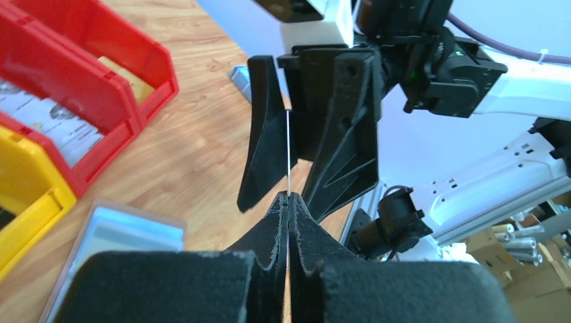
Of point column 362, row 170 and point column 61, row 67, point column 61, row 67 is lower.
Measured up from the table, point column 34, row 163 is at 6.6 centimetres.
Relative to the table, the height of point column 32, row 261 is 0.0 centimetres.
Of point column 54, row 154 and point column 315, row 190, point column 315, row 190 is higher.
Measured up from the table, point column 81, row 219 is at 0.0 centimetres.
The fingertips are 23.2 centimetres off the table.
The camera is 32.3 centimetres above the table.
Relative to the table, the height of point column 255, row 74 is 22.4 centimetres.
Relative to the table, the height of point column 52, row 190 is 4.6 centimetres.
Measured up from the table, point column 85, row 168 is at 3.9 centimetres.
